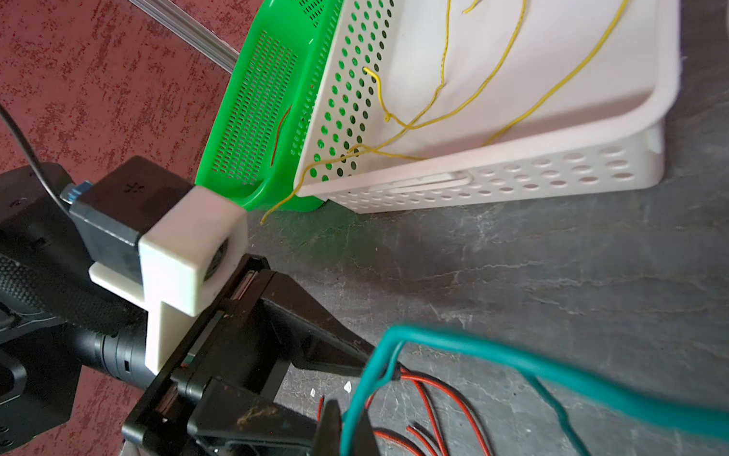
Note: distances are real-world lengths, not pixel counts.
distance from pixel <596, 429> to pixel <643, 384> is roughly 3.1 centimetres
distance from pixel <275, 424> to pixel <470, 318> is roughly 15.6 centimetres
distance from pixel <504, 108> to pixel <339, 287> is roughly 21.2 centimetres
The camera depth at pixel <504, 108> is 27.2 centimetres.
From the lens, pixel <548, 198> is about 23.1 centimetres away.
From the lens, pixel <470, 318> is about 23.8 centimetres away.
